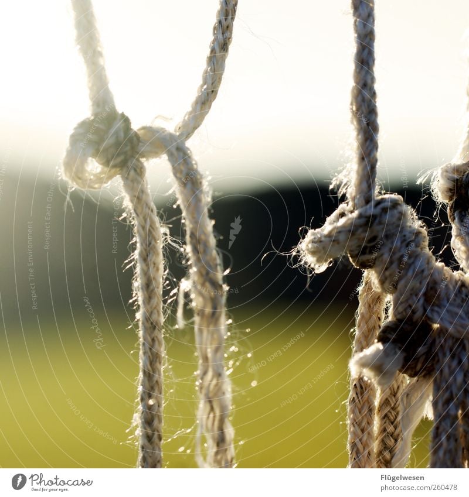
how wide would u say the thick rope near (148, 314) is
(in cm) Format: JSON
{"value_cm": 0.8}
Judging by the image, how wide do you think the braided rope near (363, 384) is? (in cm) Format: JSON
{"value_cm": 0.8}
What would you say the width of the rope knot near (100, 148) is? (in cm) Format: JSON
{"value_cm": 3.1}
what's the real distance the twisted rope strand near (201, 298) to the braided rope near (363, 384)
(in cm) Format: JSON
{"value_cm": 7.6}
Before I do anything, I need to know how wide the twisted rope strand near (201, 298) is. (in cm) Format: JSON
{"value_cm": 1.1}
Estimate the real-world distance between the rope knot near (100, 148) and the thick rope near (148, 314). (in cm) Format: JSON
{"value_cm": 6.2}
